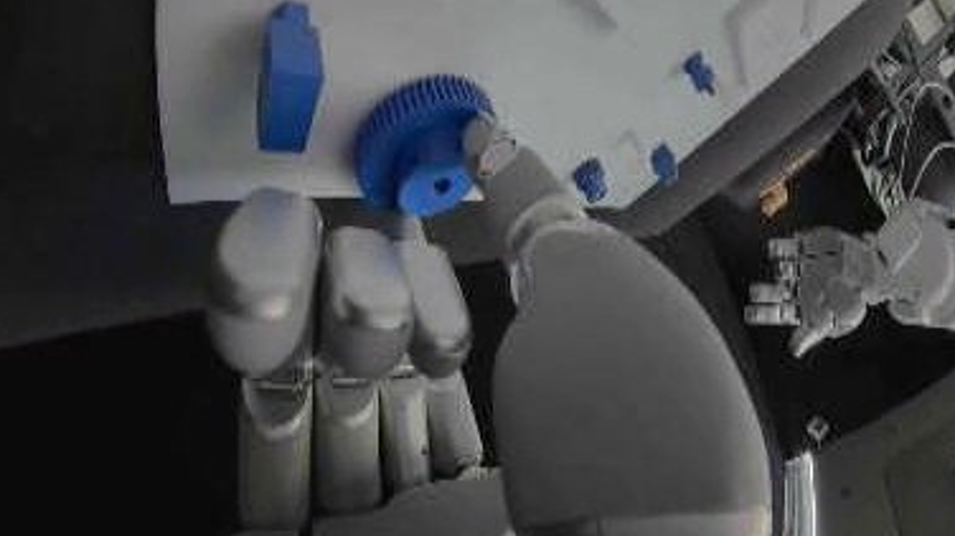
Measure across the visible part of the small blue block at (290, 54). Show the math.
True size ≈ 3.2 cm
Opposite edges: (290, 1), (290, 153)
Apparent size = 153 - 1 = 152 px
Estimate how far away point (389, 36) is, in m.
0.093
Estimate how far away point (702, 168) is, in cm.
39.4
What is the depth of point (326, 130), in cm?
11.1
